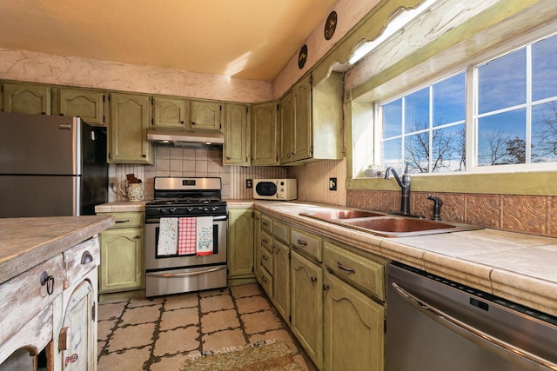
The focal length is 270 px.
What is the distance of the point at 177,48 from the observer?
2.67m

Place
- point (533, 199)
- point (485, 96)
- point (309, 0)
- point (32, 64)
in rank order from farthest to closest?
point (32, 64) → point (309, 0) → point (485, 96) → point (533, 199)

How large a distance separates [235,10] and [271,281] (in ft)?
7.24

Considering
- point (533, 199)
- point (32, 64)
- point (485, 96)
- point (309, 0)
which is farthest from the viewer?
point (32, 64)

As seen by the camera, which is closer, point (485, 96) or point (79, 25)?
point (485, 96)

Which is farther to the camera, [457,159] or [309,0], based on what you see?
[309,0]

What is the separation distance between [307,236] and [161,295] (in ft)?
5.96

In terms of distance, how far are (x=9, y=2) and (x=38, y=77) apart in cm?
90

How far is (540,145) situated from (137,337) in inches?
101

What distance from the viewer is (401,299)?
86cm

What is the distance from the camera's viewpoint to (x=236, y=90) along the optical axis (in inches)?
133

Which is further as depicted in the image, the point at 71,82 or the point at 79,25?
the point at 71,82

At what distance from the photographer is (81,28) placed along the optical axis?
2.32 m

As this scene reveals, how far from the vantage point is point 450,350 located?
0.70m

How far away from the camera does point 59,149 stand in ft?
7.20

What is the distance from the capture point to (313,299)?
1472mm

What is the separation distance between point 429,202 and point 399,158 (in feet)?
1.92

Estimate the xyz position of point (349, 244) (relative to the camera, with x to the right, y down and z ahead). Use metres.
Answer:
(0.30, 0.25, 1.13)

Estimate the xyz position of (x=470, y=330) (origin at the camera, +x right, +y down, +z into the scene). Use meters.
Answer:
(0.46, 0.35, 0.64)

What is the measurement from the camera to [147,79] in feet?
10.00

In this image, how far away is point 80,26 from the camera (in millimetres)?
2295

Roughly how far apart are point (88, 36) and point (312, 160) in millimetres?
2363

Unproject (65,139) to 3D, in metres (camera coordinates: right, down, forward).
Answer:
(-1.77, -0.38, 2.21)
